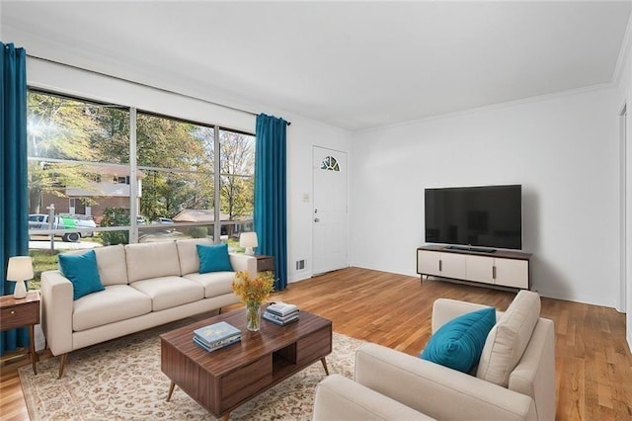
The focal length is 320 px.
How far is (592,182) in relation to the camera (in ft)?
14.0

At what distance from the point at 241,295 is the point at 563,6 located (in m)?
3.29

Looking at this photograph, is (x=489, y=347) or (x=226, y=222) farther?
(x=226, y=222)

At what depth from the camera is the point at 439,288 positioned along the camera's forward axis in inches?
198

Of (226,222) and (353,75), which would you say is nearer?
(353,75)

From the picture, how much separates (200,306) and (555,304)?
4.47 m

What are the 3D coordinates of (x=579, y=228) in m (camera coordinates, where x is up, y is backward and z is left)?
(-0.25, -4.35, -3.57)

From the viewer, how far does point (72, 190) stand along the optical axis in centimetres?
333

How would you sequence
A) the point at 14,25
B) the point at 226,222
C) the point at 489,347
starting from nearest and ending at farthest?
the point at 489,347
the point at 14,25
the point at 226,222

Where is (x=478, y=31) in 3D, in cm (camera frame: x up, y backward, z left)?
(159, -284, -144)

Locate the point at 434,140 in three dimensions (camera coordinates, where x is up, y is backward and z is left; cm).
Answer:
(123, -564, -208)

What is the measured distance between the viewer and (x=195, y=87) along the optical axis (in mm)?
4172

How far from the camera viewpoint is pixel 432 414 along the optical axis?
122 cm

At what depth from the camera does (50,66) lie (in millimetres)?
3100

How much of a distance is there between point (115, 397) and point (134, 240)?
195cm

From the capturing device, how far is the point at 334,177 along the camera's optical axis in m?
6.36

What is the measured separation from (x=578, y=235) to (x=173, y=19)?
541 centimetres

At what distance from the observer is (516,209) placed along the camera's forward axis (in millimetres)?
4570

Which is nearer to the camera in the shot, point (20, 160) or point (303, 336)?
point (303, 336)

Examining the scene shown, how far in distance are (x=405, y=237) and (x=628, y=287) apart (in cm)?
320

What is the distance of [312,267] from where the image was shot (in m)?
5.82

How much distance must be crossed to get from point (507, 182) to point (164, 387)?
5.08 metres

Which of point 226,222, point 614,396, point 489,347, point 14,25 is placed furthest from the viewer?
point 226,222
